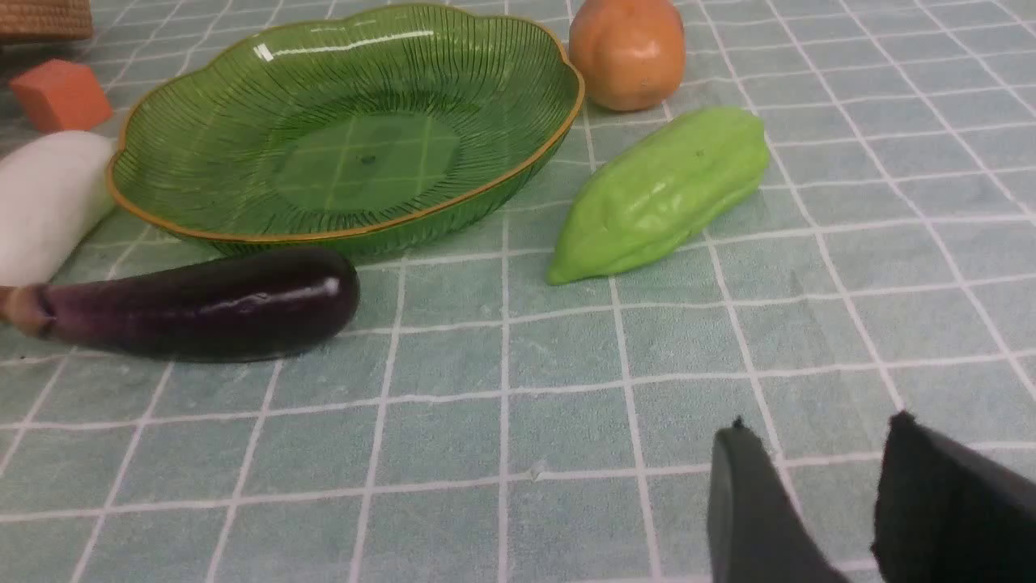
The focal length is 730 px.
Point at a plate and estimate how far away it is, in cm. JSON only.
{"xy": [348, 97], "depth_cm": 47.4}
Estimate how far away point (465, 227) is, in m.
0.37
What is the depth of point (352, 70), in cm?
47.5
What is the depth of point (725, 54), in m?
0.48
